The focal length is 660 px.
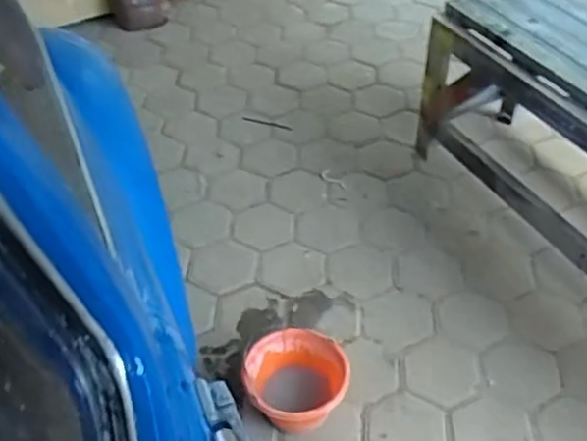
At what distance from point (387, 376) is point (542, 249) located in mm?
602

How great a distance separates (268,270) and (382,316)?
0.396 metres

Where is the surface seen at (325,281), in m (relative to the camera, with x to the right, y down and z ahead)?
(0.093, 0.180, 1.920)

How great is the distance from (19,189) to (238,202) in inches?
67.33

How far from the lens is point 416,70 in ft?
8.898

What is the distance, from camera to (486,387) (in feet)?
5.282

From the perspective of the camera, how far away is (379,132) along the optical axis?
2.322 metres

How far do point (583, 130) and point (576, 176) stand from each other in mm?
611

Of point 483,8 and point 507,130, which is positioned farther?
point 507,130

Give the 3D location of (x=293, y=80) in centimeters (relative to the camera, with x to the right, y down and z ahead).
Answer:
(-0.1, -55.2, 266.3)

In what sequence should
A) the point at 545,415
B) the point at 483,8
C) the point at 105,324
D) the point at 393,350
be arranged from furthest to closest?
1. the point at 483,8
2. the point at 393,350
3. the point at 545,415
4. the point at 105,324

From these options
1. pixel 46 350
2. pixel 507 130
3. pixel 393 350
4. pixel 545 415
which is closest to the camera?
pixel 46 350

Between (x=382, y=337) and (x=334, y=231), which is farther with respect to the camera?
(x=334, y=231)

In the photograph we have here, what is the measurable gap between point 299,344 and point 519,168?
1.085 meters

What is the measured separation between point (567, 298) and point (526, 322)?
13.7 centimetres

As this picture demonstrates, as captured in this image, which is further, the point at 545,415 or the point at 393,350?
the point at 393,350

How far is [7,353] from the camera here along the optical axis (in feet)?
1.292

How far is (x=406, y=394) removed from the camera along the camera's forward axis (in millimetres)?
1628

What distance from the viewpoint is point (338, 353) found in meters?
1.576

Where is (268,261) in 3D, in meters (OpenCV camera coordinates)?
(-0.075, 0.128, 1.994)

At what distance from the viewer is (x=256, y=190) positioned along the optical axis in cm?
220.7

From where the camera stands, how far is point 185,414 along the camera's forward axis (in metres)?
0.644

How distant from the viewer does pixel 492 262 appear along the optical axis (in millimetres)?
1899
